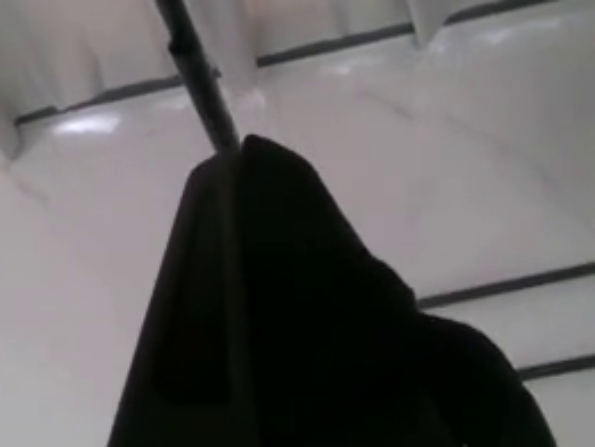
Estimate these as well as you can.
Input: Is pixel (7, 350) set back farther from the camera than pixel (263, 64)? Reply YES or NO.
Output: NO
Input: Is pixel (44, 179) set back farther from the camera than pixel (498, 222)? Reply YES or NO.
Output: YES
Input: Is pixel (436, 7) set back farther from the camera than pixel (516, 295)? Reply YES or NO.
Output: YES
